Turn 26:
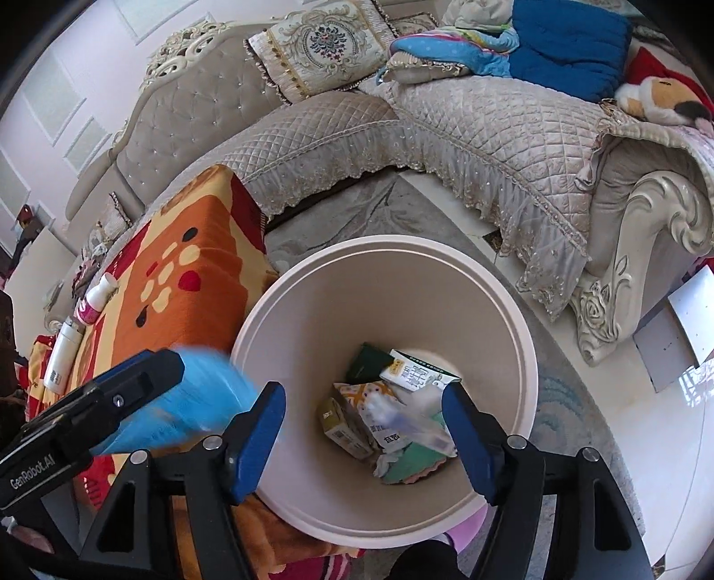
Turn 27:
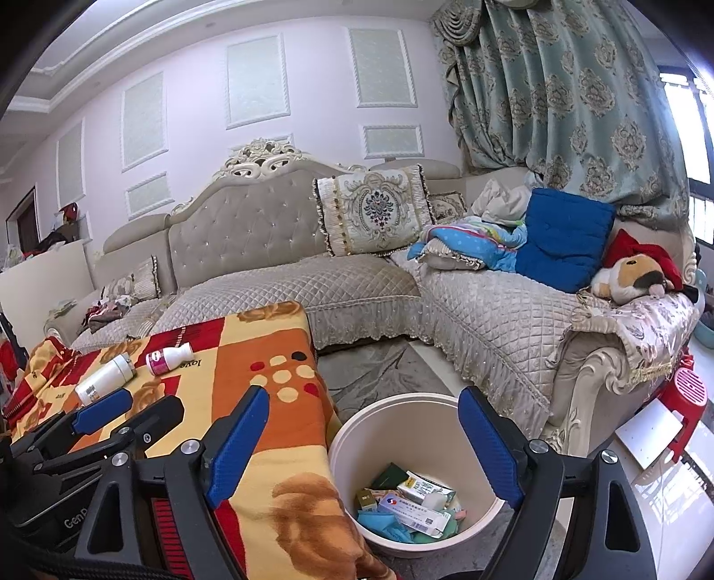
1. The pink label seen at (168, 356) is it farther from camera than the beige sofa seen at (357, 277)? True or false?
false
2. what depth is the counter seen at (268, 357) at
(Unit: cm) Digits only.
49.4
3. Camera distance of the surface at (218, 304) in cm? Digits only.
121.1
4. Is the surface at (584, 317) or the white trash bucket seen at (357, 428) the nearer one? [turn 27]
white trash bucket seen at (357, 428)
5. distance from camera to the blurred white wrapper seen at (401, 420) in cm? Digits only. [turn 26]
32.9
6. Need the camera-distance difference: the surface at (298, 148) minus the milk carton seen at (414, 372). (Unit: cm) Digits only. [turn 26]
46.7
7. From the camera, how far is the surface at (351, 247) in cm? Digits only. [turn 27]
160.0
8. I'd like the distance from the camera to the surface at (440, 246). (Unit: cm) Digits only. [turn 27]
111.9
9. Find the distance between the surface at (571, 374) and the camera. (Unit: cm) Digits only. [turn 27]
49.8
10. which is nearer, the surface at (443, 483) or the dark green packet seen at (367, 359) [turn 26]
surface at (443, 483)
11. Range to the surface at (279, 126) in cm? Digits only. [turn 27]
159.1
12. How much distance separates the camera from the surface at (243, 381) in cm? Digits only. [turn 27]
43.4
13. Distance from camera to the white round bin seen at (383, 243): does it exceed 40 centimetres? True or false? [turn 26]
false
